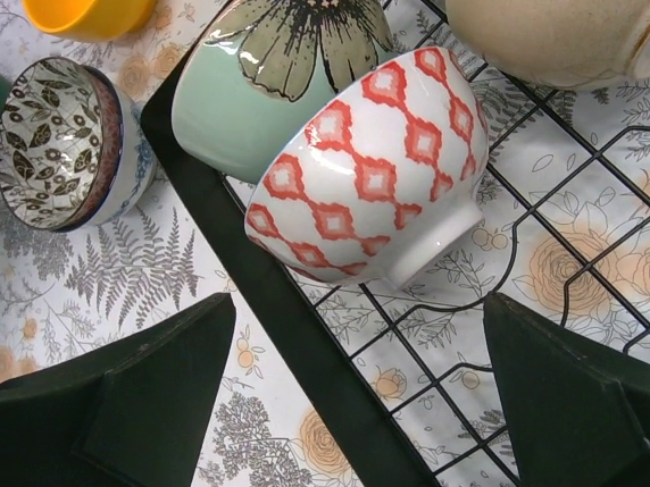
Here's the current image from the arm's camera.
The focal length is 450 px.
### Given the beige bowl near (x=561, y=28) and the dish rack near (x=382, y=456), return the one farther from the camera.
Options: the beige bowl | the dish rack
the dish rack

### Is the red-and-white diamond bowl near (x=365, y=196) small enough across to fit a 150 millimeters opening?
Options: Yes | No
Yes

### How long would the red-and-white diamond bowl near (x=365, y=196) be if I held it up to a ruler?
Options: 94 millimeters | 52 millimeters
94 millimeters

